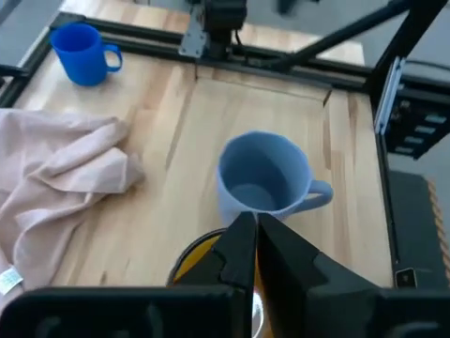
If you covered the left half of this photo with your hand, would most of the pink cloth @ [33, 163] still be visible? Answer: No.
If this image were displayed normally, would the part of the pink cloth @ [33, 163] show up on the right or left half? Answer: Left.
Which half of the picture (left or right) would you mask so that the blue mug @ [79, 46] disappears? Answer: Left.
